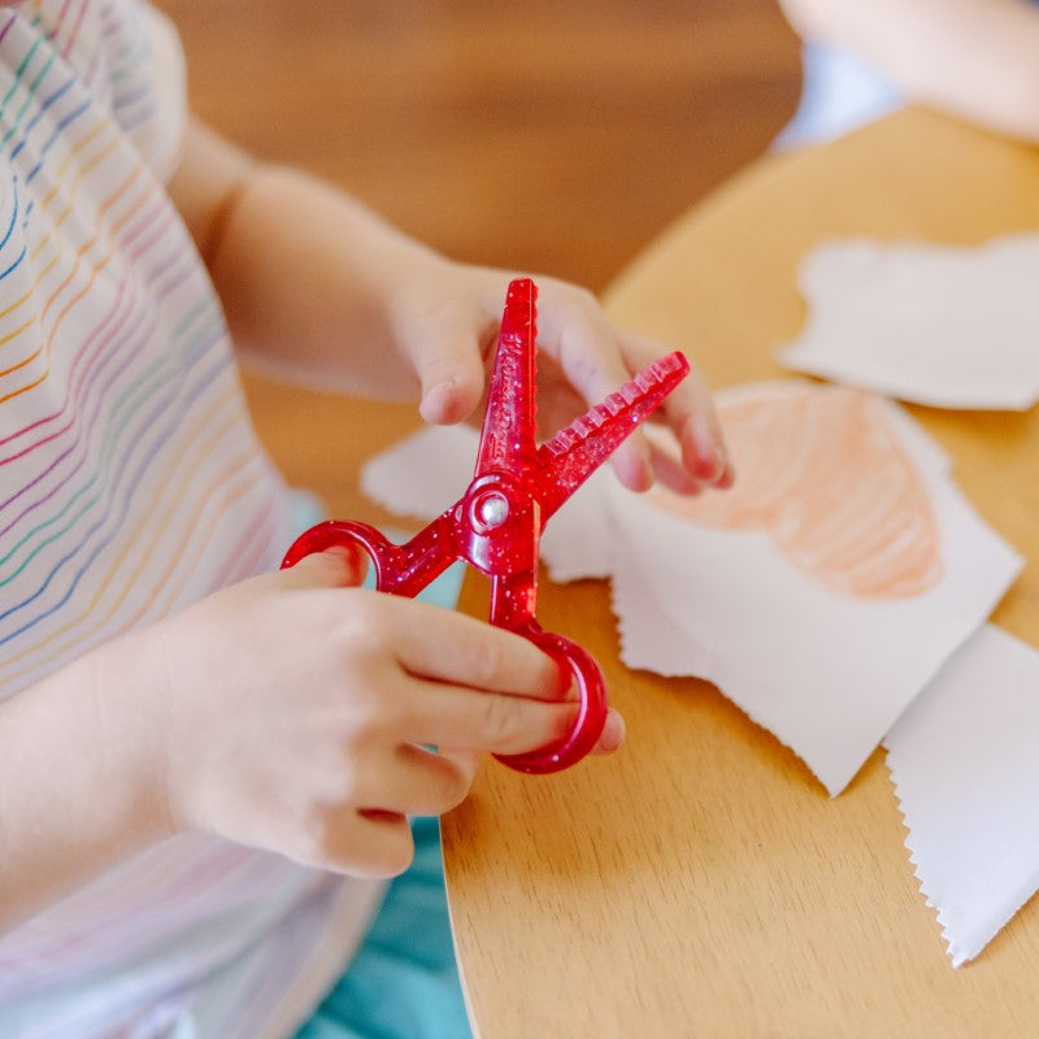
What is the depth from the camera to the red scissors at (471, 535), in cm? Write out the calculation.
Opposite edges: (528, 277), (284, 567)
True size parallel to the image plane ~ 11.7 cm
Size in pixels = sqrt((528 - 284)**2 + (567 - 277)**2) = 379 px
Focal length ~ 1180 px
Distance from the camera = focal length * true size / size in pixels = 1180 * 11.7 / 379 = 36.4 cm
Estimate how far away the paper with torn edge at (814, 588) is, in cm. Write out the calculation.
Opposite edges: (606, 482), (896, 723)
True size parallel to the image plane ~ 15.2 cm
Size in pixels = sqrt((896 - 606)**2 + (723 - 482)**2) = 377 px
Distance from the camera = focal length * true size / size in pixels = 1180 * 15.2 / 377 = 47.6 cm
